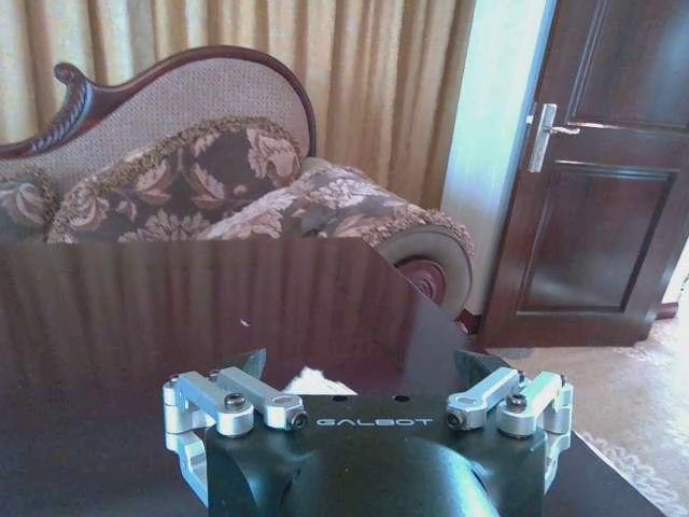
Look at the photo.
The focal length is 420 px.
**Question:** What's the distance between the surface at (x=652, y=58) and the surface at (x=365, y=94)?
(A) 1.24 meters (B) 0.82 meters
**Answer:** A

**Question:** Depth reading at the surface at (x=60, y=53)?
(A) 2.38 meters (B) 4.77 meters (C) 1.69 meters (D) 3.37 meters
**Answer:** C

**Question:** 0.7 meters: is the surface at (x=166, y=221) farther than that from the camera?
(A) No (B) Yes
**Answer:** B

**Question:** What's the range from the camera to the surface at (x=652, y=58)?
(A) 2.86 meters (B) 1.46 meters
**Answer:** B

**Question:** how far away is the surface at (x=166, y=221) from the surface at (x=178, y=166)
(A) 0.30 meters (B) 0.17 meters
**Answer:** B

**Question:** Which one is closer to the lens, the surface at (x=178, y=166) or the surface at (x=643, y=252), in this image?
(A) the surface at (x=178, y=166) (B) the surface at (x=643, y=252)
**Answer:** A

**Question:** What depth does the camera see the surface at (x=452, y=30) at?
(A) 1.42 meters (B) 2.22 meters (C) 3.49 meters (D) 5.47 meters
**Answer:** B

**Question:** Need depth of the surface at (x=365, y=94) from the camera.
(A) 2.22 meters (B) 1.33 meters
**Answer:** A

